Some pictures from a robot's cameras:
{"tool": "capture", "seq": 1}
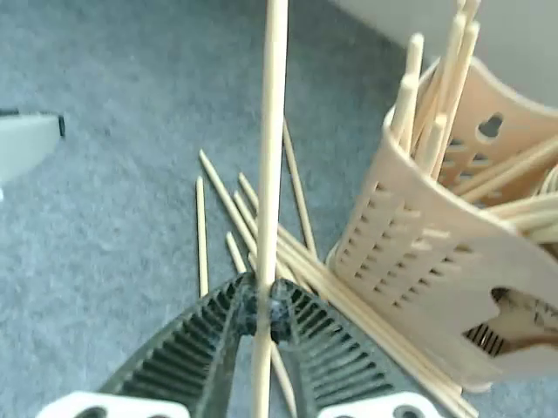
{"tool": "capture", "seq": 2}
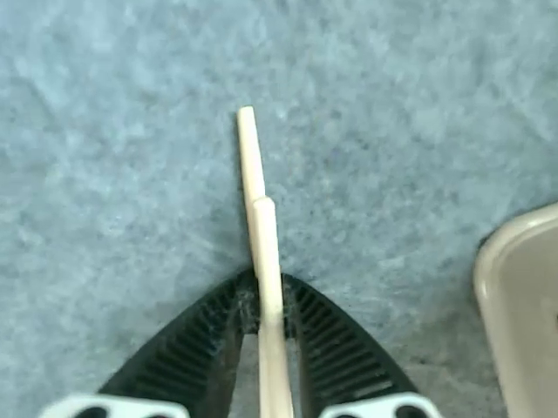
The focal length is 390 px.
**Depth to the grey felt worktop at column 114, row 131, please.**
That's 10.1cm.

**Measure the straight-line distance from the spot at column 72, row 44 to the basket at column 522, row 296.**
About 13.7cm.

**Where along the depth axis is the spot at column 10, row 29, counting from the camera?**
It's roughly 9.2cm from the lens.

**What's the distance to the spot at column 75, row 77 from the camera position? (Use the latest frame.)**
Around 9.7cm.

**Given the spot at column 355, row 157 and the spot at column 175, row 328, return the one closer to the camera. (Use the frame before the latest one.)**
Looks like the spot at column 175, row 328.

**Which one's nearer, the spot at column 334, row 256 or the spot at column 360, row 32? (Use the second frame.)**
Pretty sure it's the spot at column 360, row 32.

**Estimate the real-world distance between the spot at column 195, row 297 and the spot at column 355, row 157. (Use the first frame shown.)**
They're about 18.7cm apart.

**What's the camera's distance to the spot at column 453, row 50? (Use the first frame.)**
Estimated at 17.4cm.

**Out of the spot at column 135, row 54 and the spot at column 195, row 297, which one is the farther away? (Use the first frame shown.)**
The spot at column 135, row 54 is deeper.

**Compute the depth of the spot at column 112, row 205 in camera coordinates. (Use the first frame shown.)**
Around 31.4cm.

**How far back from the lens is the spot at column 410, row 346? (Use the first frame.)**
Roughly 28.0cm.

